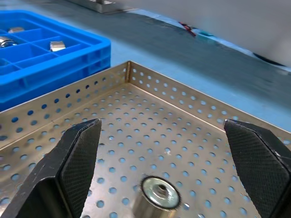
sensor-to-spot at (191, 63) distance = 16 inches
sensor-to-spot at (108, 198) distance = 6 inches
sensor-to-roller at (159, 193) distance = 5 inches
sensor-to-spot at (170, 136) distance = 9 inches
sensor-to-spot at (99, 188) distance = 6 inches
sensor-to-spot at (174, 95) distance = 10 inches
